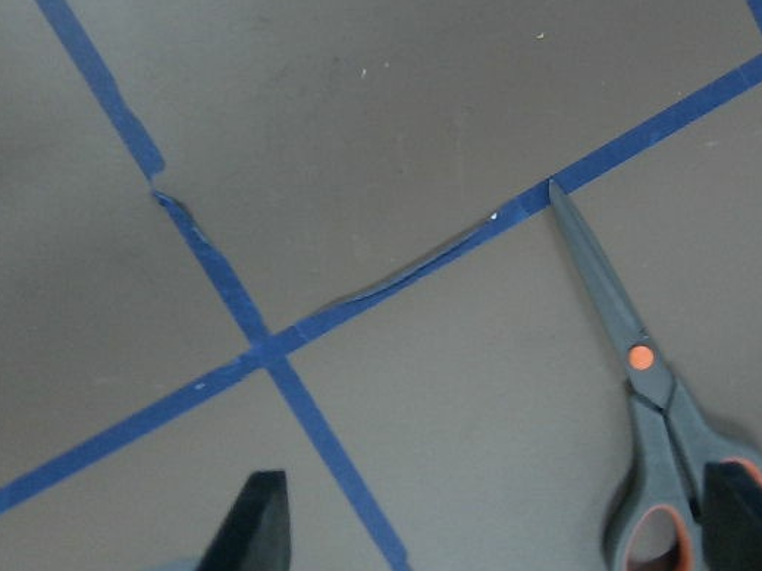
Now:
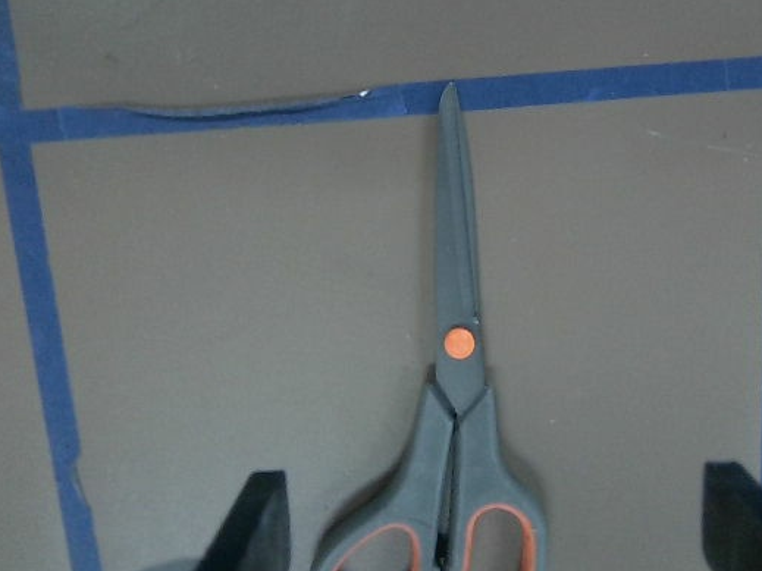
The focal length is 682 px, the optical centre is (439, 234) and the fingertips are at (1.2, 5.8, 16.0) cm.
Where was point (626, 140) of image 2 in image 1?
[692, 158]
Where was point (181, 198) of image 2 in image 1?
[401, 346]
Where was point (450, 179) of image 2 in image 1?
[580, 246]
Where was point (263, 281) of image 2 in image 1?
[480, 376]
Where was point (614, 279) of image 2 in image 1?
[731, 259]
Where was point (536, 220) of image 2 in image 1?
[654, 245]
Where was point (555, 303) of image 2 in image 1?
[696, 296]
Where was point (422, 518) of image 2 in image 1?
[671, 494]
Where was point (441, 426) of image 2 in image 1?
[655, 421]
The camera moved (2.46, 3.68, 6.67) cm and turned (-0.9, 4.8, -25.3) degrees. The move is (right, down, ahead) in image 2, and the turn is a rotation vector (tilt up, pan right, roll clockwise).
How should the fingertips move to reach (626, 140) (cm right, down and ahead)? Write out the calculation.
Same point in image 1: (692, 158)
Lens distortion: small
Without the rotation = (692, 158) rotated by (0.9, -4.8, 25.3) degrees = (641, 250)
Shift in y = 250 − 140 = 110 px
Pixels from centre = 250 − 234 = 16 px
Depth = (focal length × move down − pixels from centre × move ahead) / shift = (682 × 3.68 − 16 × 6.67) / 110 = (2509.76 − 106.72) / 110 = 2403.04 / 110 = 21.8 cm
Right of the camera = (x − centre x) × depth / focal length = (626 − 439) × 21.8 / 682 = 6.0 cm
Down from the camera = (y − centre y) × depth / focal length = (140 − 234) × 21.8 / 682 = -3.0 cm
From the fingertips = (right, down, depth) − fingertips = (6.0, -3.0, 21.8) − (1.2, 5.8, 16.0) = (4.8, -8.8, 5.8) cm
Between the fingers? no
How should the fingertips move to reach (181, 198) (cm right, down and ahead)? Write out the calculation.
Same point in image 1: (401, 346)
Lens distortion: small
Without the rotation = (401, 346) rotated by (0.9, -4.8, 25.3) degrees = (303, 297)
Shift in x = 303 − 181 = 122 px
Pixels from centre = 303 − 439 = -136 px
Depth = (focal length × move right − pixels from centre × move ahead) / shift = (682 × 2.46 − (-136) × 6.67) / 122 = (1677.72 − (-907.12)) / 122 = 2584.84 / 122 = 21.2 cm
Right of the camera = (x − centre x) × depth / focal length = (181 − 439) × 21.2 / 682 = -8.0 cm
Down from the camera = (y − centre y) × depth / focal length = (198 − 234) × 21.2 / 682 = -1.1 cm
From the fingertips = (right, down, depth) − fingertips = (-8.0, -1.1, 21.2) − (1.2, 5.8, 16.0) = (-9.2, -6.9, 5.2) cm
Between the fingers? no
